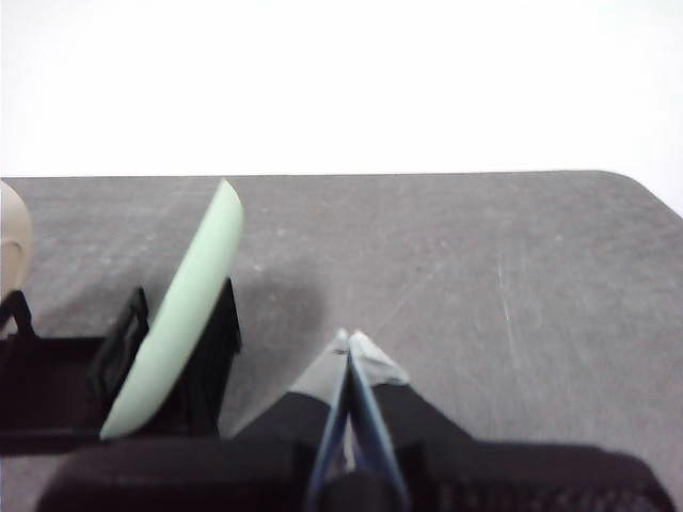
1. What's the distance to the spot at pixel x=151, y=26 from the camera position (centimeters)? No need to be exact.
68 centimeters
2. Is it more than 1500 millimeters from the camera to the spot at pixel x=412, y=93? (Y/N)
N
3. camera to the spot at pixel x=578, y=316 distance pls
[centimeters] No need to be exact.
48 centimeters
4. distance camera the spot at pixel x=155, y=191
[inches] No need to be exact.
29 inches
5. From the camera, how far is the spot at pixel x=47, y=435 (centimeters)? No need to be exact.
34 centimeters
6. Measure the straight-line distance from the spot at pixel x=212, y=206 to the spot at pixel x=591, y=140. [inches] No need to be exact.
27 inches
